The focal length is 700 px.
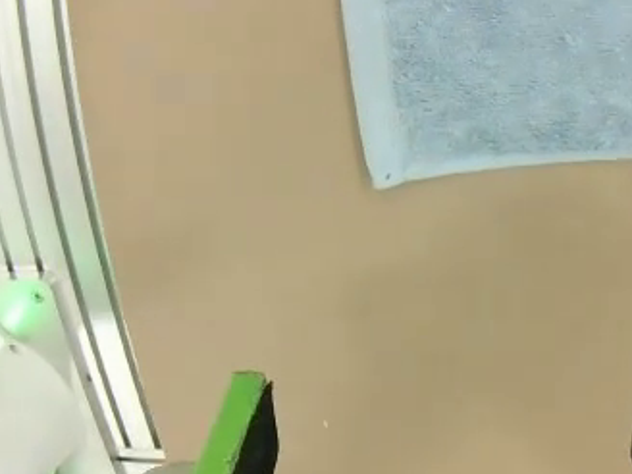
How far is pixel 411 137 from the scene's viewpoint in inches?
12.35

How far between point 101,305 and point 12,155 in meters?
0.136

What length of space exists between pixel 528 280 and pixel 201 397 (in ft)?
0.639

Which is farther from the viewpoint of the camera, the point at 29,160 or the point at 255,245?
the point at 29,160

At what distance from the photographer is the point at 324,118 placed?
31.6cm

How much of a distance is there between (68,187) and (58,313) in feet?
0.347

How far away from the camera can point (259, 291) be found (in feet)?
1.175

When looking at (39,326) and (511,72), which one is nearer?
(511,72)

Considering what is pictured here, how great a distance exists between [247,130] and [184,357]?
0.137 m

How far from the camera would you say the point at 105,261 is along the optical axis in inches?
20.79

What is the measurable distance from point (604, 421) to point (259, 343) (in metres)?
0.202

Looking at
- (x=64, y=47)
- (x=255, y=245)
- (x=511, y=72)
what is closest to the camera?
(x=511, y=72)

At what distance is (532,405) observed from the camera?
0.370 meters

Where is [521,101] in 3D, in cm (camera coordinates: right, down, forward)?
(9.1, -6.1, 30.0)

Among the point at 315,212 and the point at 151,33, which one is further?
the point at 315,212

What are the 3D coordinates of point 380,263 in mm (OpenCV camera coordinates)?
(32, 13, 343)

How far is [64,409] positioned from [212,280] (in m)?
0.291

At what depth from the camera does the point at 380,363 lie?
1.210ft

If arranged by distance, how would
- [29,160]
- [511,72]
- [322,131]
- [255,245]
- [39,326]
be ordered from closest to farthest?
1. [511,72]
2. [322,131]
3. [255,245]
4. [29,160]
5. [39,326]

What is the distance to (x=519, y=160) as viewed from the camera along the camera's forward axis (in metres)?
0.313

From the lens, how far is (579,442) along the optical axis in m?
0.379

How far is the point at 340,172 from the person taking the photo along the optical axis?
0.326m

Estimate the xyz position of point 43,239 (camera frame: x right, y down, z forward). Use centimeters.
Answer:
(-21.6, 0.4, 52.4)
